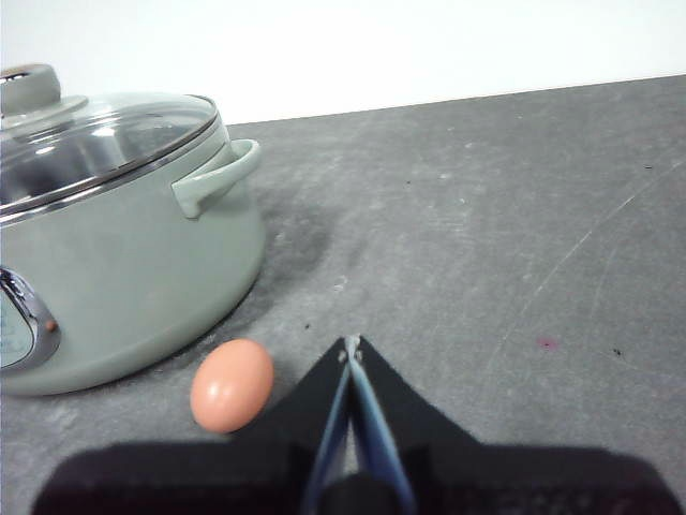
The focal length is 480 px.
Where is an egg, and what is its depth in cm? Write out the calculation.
Pixel: (230, 384)
Edge pixels: (196, 421), (266, 351)
Apparent size = sqrt((266 - 196)^2 + (421 - 351)^2) = 99 px
Actual size ≈ 5.4 cm
Distance from the camera = focal length * actual size / apparent size = 480 * 5.4 / 99 = 26.2 cm
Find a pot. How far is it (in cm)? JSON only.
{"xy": [119, 259], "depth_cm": 28.1}
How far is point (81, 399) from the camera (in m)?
0.326
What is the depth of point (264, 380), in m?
0.279
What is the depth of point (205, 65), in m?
0.827
